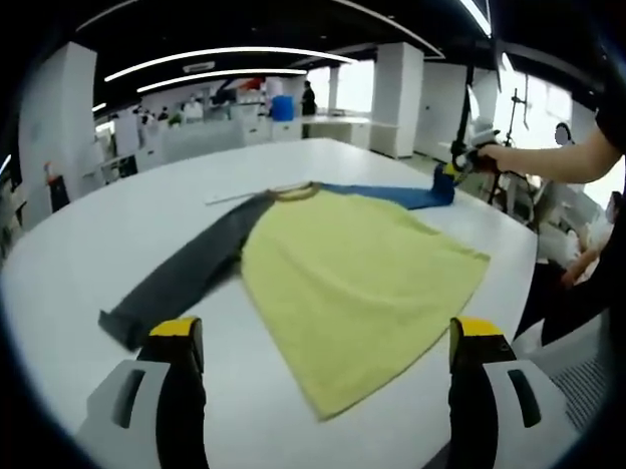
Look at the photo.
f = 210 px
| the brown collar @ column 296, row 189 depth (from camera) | 51.2 centimeters |
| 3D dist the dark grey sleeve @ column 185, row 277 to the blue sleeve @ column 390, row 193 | 48.8 centimeters |
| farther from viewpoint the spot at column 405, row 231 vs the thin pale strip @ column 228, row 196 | the thin pale strip @ column 228, row 196 |
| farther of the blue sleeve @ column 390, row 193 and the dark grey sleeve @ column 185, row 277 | the blue sleeve |
